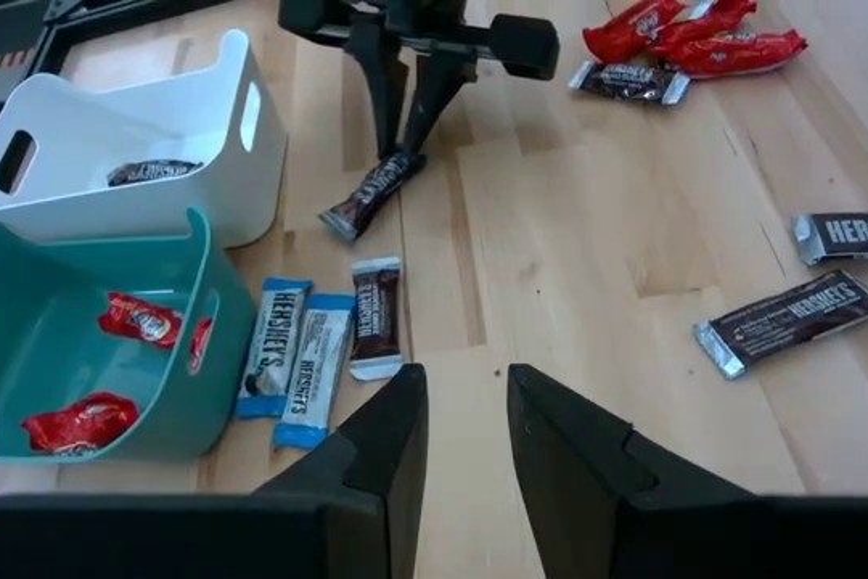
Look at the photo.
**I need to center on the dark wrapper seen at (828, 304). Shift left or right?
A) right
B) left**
A)

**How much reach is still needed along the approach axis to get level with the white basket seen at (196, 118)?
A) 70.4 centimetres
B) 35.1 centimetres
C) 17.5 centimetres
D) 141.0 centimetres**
B)

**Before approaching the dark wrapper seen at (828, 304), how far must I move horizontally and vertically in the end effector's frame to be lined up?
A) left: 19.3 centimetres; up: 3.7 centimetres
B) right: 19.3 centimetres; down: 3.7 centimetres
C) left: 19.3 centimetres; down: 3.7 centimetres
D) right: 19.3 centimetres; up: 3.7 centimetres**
B)

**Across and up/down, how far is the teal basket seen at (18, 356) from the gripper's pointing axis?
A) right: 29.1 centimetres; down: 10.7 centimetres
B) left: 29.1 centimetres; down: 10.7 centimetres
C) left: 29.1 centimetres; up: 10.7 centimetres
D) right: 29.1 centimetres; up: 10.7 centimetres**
B)

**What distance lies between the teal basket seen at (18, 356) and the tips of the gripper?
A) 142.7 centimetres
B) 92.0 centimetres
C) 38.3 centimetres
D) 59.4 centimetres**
C)

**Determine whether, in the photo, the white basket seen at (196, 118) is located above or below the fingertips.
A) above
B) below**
A)

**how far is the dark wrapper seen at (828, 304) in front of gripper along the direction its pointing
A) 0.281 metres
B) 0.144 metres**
B)

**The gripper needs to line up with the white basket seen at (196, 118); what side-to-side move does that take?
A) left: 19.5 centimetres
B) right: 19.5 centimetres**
A)

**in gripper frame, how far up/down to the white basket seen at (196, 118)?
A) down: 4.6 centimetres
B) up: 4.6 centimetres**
B)

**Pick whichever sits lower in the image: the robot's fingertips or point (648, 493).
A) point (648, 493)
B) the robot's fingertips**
A)

